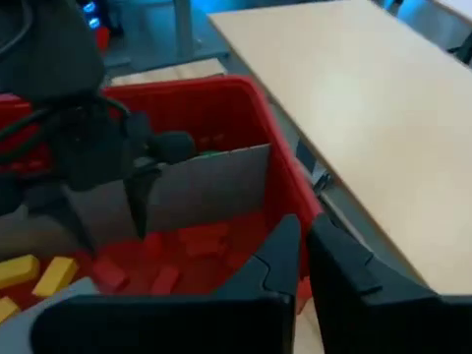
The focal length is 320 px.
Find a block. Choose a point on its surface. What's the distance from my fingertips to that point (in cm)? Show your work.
Where the fingertips would meet: pixel (309, 231), depth ~ 10.9 cm
Block: pixel (17, 270), depth ~ 47.8 cm
Forward = object depth - fingertip depth = 47.8 - 10.9 = 36.9 cm
Right of the fingertips ~ -40.4 cm
Down from the fingertips ~ 12.4 cm
Total distance = sqrt(forward**2 + right**2 + down**2) = sqrt(36.9**2 + (-40.4)**2 + 12.4**2) = 56.1 cm
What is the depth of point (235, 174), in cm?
54.9
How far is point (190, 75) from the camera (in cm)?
94.5
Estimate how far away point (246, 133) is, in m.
0.635
